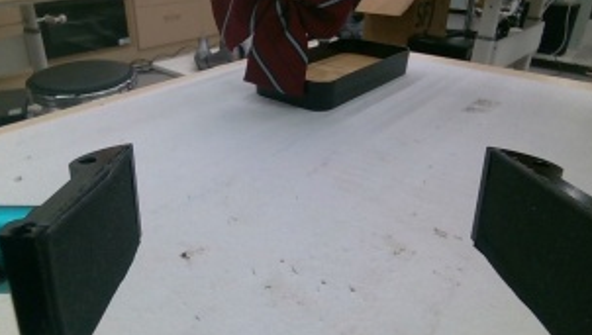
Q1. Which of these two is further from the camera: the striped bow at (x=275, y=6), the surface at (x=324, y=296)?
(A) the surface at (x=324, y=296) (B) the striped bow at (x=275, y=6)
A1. B

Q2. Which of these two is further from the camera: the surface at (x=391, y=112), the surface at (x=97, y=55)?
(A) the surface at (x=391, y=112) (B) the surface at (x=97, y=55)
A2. B

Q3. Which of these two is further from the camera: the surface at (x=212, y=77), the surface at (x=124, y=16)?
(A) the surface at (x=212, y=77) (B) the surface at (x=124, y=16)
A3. B

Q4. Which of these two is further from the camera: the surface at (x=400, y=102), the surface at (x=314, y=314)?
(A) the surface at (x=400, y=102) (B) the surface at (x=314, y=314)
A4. A

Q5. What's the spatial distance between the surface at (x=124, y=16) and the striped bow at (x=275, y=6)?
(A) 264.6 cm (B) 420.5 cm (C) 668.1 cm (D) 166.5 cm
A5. A

